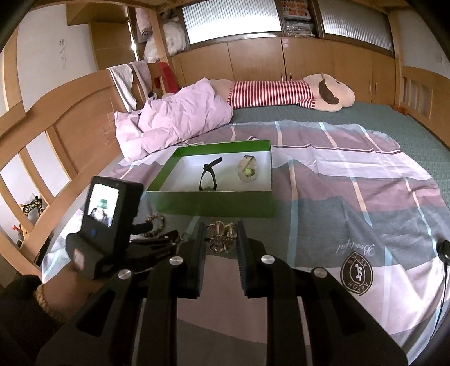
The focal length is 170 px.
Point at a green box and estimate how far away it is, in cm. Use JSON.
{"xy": [252, 200], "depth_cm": 31.5}
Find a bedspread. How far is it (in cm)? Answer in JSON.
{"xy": [352, 197], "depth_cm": 31.9}
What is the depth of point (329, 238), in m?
0.265
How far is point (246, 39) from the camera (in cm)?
89.7
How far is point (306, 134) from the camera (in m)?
0.583
